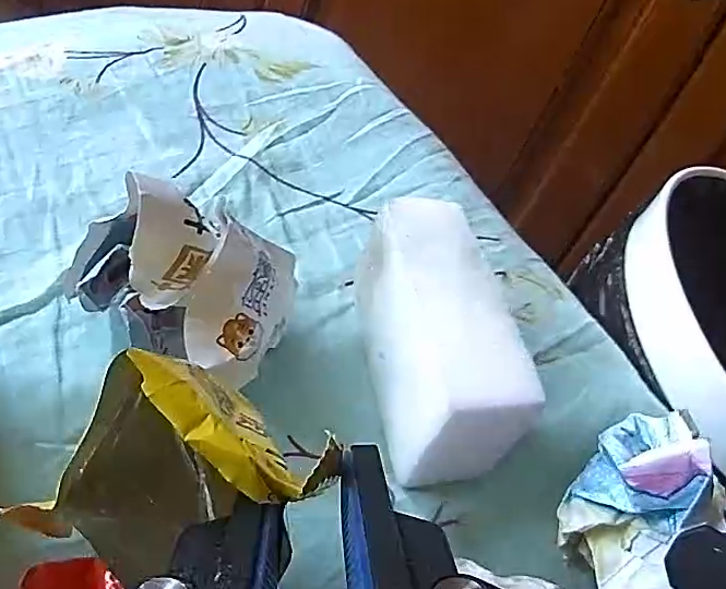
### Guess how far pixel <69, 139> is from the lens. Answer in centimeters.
24.6

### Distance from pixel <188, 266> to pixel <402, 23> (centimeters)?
58.4

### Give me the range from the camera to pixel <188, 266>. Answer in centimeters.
16.6

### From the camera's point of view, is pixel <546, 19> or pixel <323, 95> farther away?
pixel <546, 19>

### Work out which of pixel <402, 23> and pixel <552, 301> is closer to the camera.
pixel <552, 301>

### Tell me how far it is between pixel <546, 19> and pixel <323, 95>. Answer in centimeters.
38.2

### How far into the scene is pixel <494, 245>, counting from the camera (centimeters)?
27.3

